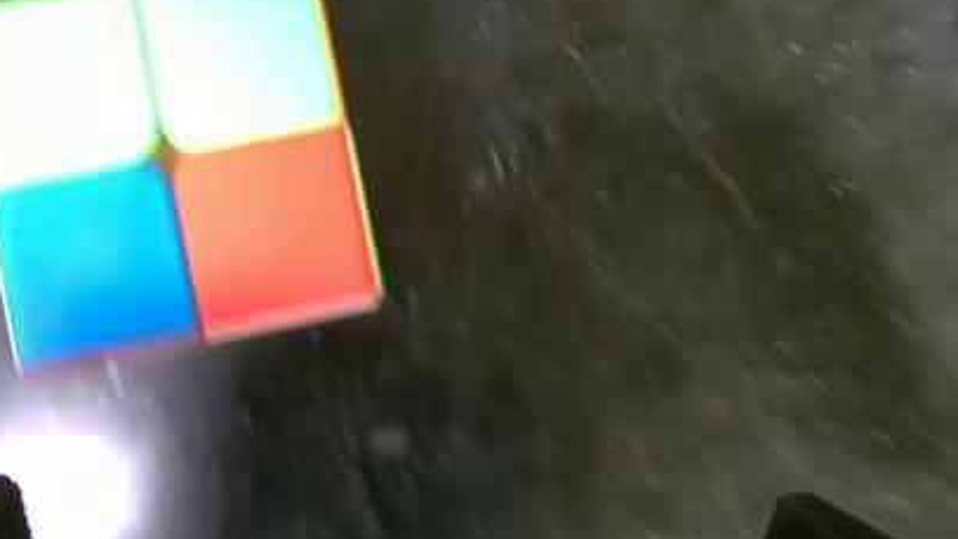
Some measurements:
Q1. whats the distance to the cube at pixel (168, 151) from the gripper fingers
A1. 2.2 inches.

